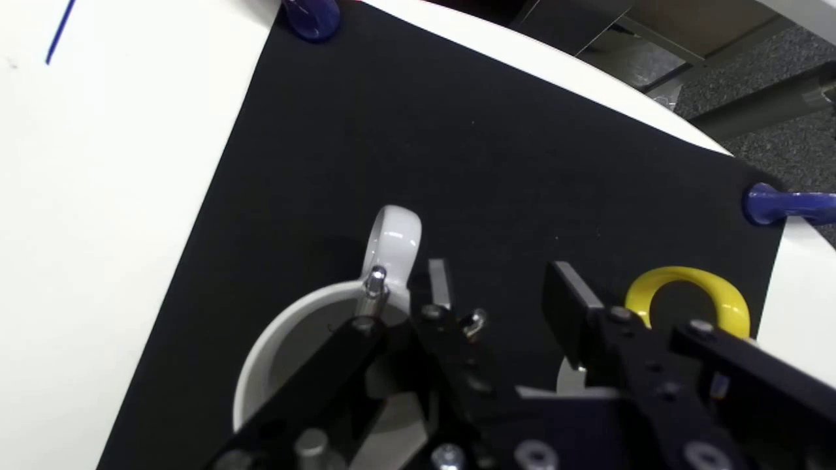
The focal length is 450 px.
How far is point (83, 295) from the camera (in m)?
0.241
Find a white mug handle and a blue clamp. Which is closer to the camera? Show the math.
White mug handle: at (396, 229), depth ≈ 18.8 cm
Blue clamp: at (315, 23), depth ≈ 26.2 cm
Comparison: 18.8 < 26.2
Closer to the camera: white mug handle
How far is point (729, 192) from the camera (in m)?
0.313
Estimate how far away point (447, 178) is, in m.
0.279
